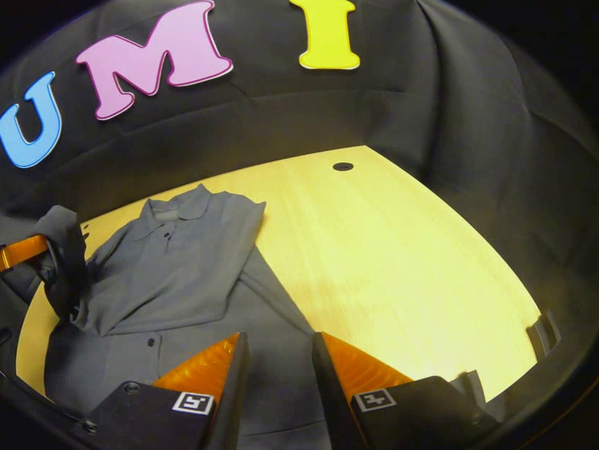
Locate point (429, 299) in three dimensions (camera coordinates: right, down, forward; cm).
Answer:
(16.1, 9.7, 23.3)

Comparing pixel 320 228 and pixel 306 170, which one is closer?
pixel 320 228

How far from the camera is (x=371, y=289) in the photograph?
26.3cm

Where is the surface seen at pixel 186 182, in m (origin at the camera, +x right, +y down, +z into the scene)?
(-0.336, -0.151, 0.624)

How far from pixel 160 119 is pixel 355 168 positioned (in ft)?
1.64

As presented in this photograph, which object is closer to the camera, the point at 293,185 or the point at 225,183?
the point at 293,185

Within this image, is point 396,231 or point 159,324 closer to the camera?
point 159,324

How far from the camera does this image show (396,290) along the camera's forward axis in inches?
9.99

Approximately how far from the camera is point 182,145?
1.696ft

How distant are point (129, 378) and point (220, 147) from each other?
60.9 centimetres

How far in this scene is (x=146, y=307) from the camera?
0.875 ft

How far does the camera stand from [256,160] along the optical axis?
63.1 centimetres

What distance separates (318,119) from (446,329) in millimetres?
599

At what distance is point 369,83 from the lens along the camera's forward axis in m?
0.50

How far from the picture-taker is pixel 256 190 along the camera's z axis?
522 mm

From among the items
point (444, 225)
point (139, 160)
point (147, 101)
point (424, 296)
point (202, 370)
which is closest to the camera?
point (202, 370)

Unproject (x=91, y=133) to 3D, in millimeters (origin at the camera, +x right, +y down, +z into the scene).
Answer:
(-520, -288, 364)

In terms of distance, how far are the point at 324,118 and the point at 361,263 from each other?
474mm

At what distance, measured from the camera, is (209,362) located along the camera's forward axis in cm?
9.5

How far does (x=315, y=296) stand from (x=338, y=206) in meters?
0.21

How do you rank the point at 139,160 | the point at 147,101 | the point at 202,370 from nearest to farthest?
the point at 202,370 → the point at 147,101 → the point at 139,160

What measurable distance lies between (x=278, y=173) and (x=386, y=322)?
1.554 feet

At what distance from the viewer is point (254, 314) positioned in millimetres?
256
